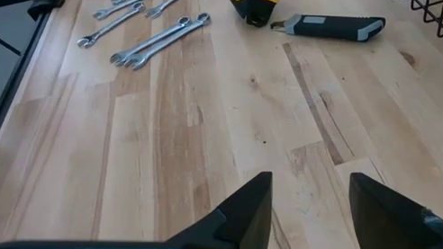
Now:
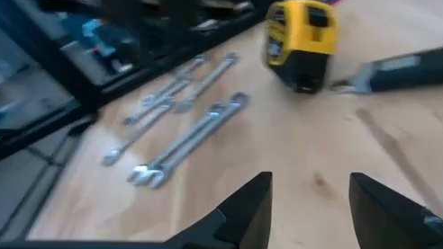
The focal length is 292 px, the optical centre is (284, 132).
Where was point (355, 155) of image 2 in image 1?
[275, 69]
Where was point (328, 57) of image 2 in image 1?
[274, 5]
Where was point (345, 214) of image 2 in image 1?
[263, 97]
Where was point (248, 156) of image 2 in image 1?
[207, 59]
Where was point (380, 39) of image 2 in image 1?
out of view
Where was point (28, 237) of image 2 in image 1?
[18, 89]
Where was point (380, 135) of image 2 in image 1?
[292, 60]
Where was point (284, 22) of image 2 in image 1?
out of view
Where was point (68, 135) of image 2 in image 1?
[28, 13]
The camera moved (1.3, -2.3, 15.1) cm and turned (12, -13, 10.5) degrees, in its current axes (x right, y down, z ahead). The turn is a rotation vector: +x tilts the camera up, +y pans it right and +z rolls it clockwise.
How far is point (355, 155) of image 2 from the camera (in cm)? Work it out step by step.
In image 1: (275, 69)
Lens distortion: small
With the camera's turn undone = (275, 69) rotated by (-12, 13, -10.5) degrees = (336, 127)
Parallax in y = 127 - 155 = -28 px
Pixels from centre = 127 - 132 = -5 px
Depth = (focal length × move down - pixels from centre × move ahead) / parallax = (292 × (-2.3) - (-5) × 15.1) / (-28) = (-671.6 - (-75.5)) / (-28) = -596.1 / (-28) = 21.3 cm
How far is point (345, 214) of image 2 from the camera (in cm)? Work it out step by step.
In image 1: (263, 97)
Lens distortion: small
With the camera's turn undone = (263, 97) rotated by (-12, 13, -10.5) degrees = (329, 157)
Parallax in y = 157 - 214 = -57 px
Pixels from centre = 157 - 132 = 25 px
Depth = (focal length × move down - pixels from centre × move ahead) / parallax = (292 × (-2.3) - 25 × 15.1) / (-57) = (-671.6 - 377.5) / (-57) = -1049.1 / (-57) = 18.4 cm
